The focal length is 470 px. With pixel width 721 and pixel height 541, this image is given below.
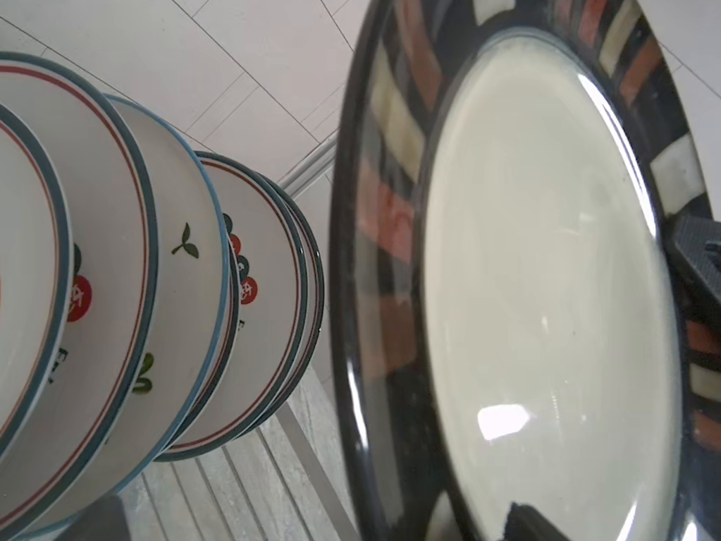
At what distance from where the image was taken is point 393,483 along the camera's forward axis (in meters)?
0.081

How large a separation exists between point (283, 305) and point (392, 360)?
0.791ft

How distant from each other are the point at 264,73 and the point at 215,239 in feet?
1.655

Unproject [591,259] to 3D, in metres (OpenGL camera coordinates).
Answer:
(0.080, 0.004, -0.175)

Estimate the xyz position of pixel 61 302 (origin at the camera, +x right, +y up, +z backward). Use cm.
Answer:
(-10.5, -1.0, -15.6)

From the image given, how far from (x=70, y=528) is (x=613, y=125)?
0.204 metres

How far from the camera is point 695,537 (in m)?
0.185

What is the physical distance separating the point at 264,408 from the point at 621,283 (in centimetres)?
20.8

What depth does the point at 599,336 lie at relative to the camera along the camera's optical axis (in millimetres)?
171

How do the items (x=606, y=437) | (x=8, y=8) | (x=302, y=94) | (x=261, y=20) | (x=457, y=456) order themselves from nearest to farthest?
(x=457, y=456) → (x=606, y=437) → (x=8, y=8) → (x=261, y=20) → (x=302, y=94)

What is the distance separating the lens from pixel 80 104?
0.619 feet

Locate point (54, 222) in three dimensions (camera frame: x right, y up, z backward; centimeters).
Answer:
(-11.4, 1.7, -16.4)

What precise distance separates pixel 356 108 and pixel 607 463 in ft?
0.472

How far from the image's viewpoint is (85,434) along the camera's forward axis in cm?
16.2

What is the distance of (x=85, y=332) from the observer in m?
0.173

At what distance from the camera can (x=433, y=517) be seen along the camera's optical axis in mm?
90

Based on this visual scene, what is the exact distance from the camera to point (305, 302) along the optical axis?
1.045ft

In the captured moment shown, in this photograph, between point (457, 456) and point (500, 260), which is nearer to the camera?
point (457, 456)

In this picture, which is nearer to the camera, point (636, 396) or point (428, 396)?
point (428, 396)

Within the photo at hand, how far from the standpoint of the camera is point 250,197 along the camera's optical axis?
0.332 m

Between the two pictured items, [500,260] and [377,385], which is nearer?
[377,385]

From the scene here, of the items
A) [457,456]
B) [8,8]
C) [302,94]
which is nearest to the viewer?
[457,456]

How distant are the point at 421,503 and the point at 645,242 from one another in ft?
0.517
